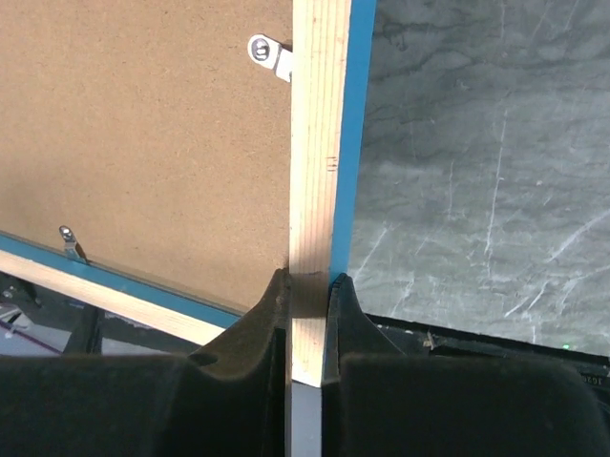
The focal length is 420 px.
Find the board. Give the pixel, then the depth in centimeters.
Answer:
[111, 123], 15.8 centimeters

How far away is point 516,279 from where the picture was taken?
0.795 ft

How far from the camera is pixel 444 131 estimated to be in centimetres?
19.7

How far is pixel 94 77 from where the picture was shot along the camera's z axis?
0.496 ft

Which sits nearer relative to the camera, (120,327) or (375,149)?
(375,149)

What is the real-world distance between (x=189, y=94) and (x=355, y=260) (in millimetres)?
170

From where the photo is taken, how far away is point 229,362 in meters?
0.072

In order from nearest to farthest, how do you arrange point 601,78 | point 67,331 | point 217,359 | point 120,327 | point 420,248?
1. point 217,359
2. point 601,78
3. point 420,248
4. point 120,327
5. point 67,331

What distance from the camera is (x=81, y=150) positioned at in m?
0.171

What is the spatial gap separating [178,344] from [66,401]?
17.05 inches

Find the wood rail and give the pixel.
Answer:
(321, 142)

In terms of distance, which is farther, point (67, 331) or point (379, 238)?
point (67, 331)

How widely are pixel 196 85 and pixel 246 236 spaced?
5.4cm

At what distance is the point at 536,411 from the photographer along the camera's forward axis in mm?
29

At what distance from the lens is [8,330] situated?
558 mm

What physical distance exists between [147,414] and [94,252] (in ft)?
0.618

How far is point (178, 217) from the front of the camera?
16.5 cm

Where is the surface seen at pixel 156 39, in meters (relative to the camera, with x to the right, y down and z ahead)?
(-0.047, -0.060, 0.133)

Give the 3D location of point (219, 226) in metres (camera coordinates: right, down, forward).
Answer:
(-0.032, -0.001, 0.158)
